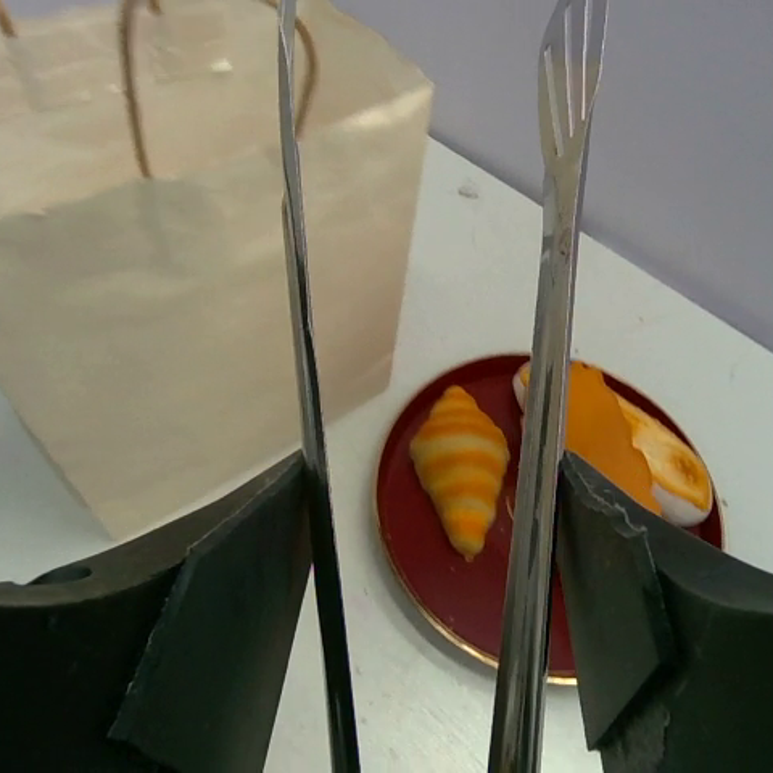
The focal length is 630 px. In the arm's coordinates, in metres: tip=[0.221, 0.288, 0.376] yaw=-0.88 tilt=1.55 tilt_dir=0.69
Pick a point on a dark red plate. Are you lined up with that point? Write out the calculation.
Dark red plate: pixel (456, 591)
Spot straight below the gripper: (383, 736)
Offset right in the image ≈ 0.049 m
Offset up in the image ≈ 0.103 m
Image right, in the arm's axes = (cos(yaw), sin(yaw)) = (cos(-0.88), sin(-0.88)) = (0.637, -0.771)
Image up, in the arm's axes = (-sin(yaw), cos(yaw)) = (0.771, 0.637)
Move = offset right × image right + offset up × image up = 0.049 × (0.637, -0.771) + 0.103 × (0.771, 0.637) = (0.111, 0.028) m
Target = tip + move = (0.221, 0.288) + (0.111, 0.028) = (0.332, 0.316) m
Length of the move = √(0.111² + 0.028²) = 0.114 m
Lined up (within 0.02 m)? 0.114 ≥ 0.02, so no
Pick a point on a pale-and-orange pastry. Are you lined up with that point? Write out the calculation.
Pale-and-orange pastry: pixel (459, 450)
Spot straight below the gripper: (383, 736)
Offset right in the image ≈ 0.043 m
Offset up in the image ≈ 0.203 m
Image right, in the arm's axes = (cos(yaw), sin(yaw)) = (cos(-0.88), sin(-0.88)) = (0.637, -0.771)
Image up, in the arm's axes = (-sin(yaw), cos(yaw)) = (0.771, 0.637)
Move = offset right × image right + offset up × image up = 0.043 × (0.637, -0.771) + 0.203 × (0.771, 0.637) = (0.184, 0.096) m
Target = tip + move = (0.221, 0.288) + (0.184, 0.096) = (0.405, 0.384) m
Length of the move = √(0.184² + 0.096²) = 0.208 m
Lined up (within 0.02 m)? 0.208 ≥ 0.02, so no
